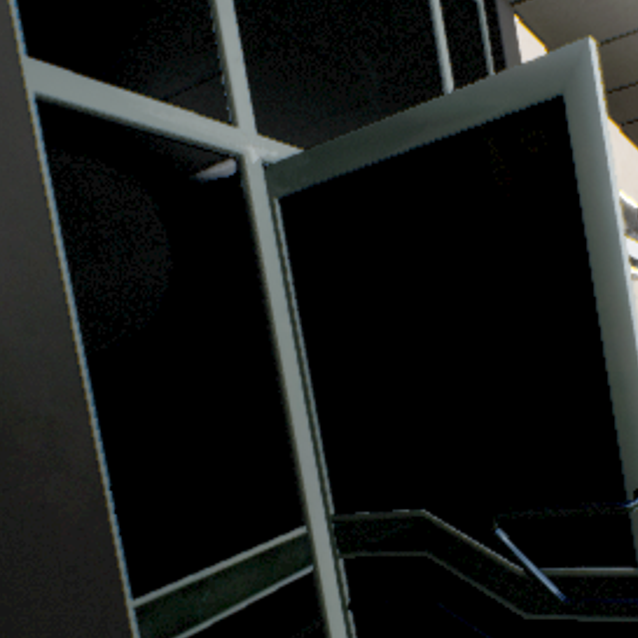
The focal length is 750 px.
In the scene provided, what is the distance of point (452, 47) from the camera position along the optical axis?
3.75 meters

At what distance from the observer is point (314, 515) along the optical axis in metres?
2.04

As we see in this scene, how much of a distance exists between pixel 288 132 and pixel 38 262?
1.10 m

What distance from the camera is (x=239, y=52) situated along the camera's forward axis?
2.22 m

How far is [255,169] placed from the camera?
85.2 inches

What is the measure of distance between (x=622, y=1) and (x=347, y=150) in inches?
129

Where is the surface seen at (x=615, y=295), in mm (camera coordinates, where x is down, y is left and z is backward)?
(-46, -665, -1605)

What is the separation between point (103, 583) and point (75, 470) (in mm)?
218

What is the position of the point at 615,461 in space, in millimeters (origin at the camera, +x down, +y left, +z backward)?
(332, -688, -1617)

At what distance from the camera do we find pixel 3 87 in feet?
4.98

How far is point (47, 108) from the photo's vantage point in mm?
1669

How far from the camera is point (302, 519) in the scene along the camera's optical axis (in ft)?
6.70

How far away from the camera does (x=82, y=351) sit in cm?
156

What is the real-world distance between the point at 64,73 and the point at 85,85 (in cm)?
5

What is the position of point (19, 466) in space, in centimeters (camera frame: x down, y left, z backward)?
(27, 50, -135)

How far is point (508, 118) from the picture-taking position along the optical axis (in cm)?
178
